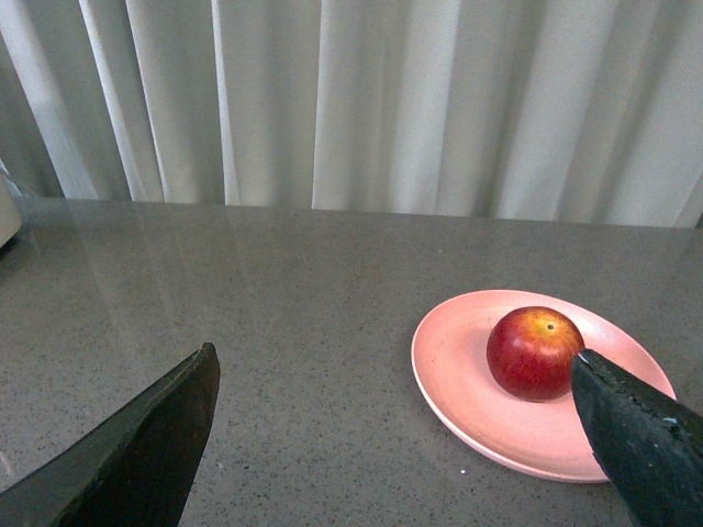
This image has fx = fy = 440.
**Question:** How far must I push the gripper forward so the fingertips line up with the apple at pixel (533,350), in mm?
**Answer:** 197 millimetres

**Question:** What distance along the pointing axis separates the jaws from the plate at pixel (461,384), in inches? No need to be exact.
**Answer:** 9 inches

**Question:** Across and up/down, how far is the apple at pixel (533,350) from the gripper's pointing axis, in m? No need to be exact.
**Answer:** 0.14 metres to the right / 0.16 metres down

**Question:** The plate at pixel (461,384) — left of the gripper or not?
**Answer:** no

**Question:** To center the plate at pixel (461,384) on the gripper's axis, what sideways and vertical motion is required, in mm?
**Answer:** 94 millimetres to the right / 224 millimetres down

